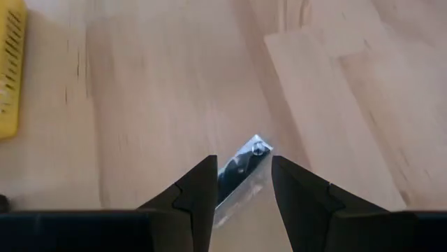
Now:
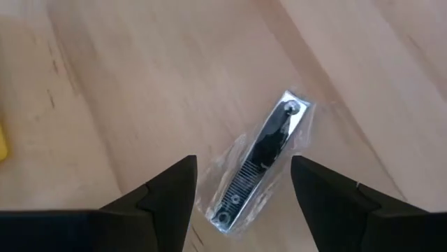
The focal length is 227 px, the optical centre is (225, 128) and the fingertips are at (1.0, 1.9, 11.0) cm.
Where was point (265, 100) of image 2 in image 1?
[238, 137]
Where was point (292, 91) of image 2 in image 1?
[261, 135]
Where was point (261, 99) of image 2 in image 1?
[236, 135]
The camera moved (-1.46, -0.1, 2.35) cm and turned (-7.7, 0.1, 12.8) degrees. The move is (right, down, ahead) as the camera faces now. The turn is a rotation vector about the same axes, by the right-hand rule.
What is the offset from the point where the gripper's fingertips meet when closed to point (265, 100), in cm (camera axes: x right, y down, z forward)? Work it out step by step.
Match in image 1: (238, 137)
Lens distortion: small
Without the rotation = (238, 137) rotated by (7.7, -0.1, -12.8) degrees = (236, 104)
Parallax in x = 236 - 265 = -29 px
Pixels from centre = 236 - 225 = 11 px
Depth = (focal length * move right - pixels from centre * move ahead) / parallax = (227 * (-1.46) - 11 * 2.35) / (-29) = (-331.42 - 25.85) / (-29) = -357.27 / (-29) = 12.3 cm
Right of the camera = (x - centre x) * depth / focal length = (265 - 225) * 12.3 / 227 = 2.2 cm
Down from the camera = (y - centre y) * depth / focal length = (100 - 128) * 12.3 / 227 = -1.5 cm
From the fingertips = (right, down, depth) - fingertips = (2.2, -1.5, 12.3) - (1.0, 1.9, 11.0) = (1.2, -3.4, 1.3) cm
Would closing now pinch that exact spot? no
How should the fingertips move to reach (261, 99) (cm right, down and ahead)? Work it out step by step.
Match in image 1: (236, 135)
Lens distortion: small
Without the rotation = (236, 135) rotated by (7.7, -0.1, -12.8) degrees = (234, 102)
Parallax in x = 234 - 261 = -27 px
Pixels from centre = 234 - 225 = 9 px
Depth = (focal length * move right - pixels from centre * move ahead) / parallax = (227 * (-1.46) - 9 * 2.35) / (-27) = (-331.42 - 21.15) / (-27) = -352.57 / (-27) = 13.1 cm
Right of the camera = (x - centre x) * depth / focal length = (261 - 225) * 13.1 / 227 = 2.1 cm
Down from the camera = (y - centre y) * depth / focal length = (99 - 128) * 13.1 / 227 = -1.7 cm
From the fingertips = (right, down, depth) - fingertips = (2.1, -1.7, 13.1) - (1.0, 1.9, 11.0) = (1.1, -3.6, 2.1) cm
Would closing now pinch that exact spot? no
